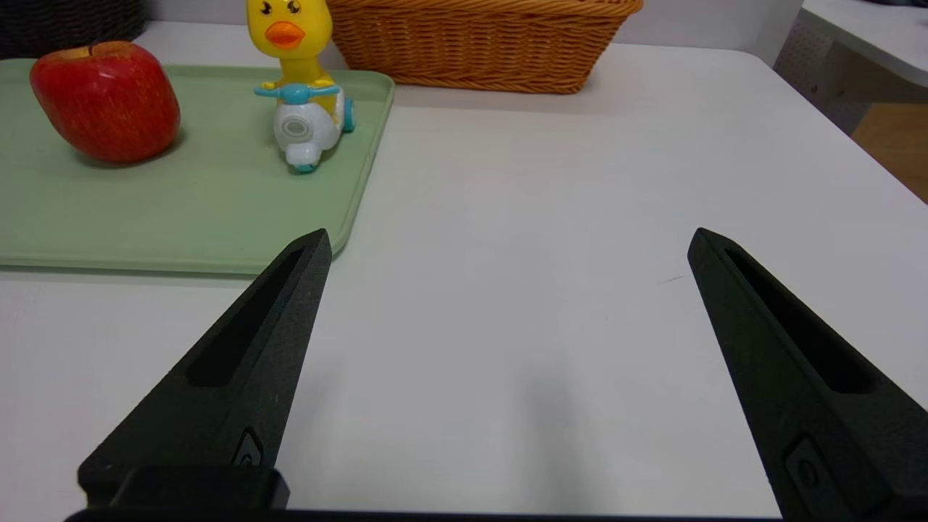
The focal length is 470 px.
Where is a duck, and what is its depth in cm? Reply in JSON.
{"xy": [288, 22], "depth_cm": 28.1}
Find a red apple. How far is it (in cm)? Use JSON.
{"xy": [101, 85], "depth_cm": 29.4}
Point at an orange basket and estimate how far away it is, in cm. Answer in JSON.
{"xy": [523, 46], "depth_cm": 40.6}
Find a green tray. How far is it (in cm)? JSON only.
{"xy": [201, 211], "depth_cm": 29.7}
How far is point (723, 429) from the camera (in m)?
0.201
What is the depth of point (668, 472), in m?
0.187
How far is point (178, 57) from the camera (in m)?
0.488
